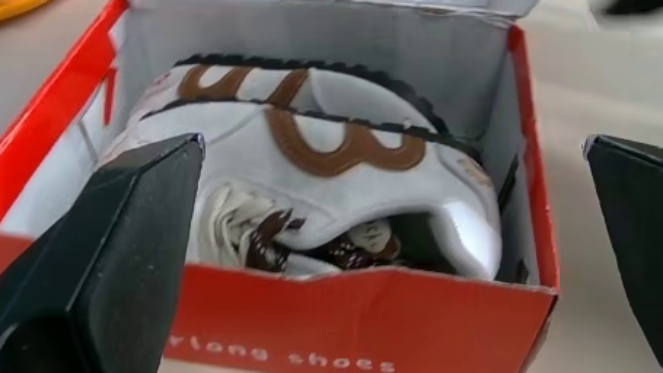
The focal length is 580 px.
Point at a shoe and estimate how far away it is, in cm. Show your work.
Location: (309, 88)
Opposite edges: (149, 87), (418, 97)
Span in the image = √((418 − 149)² + (97 − 87)²) = 269 px
Actual span ≈ 12.6 cm
Distance from the camera = focal length × actual span ÷ span in the image = 580 × 12.6 ÷ 269 = 27.2 cm
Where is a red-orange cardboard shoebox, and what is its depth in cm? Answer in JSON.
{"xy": [389, 328], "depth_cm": 19.0}
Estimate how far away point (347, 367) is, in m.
0.215
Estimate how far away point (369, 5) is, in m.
0.271
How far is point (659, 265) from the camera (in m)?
0.081
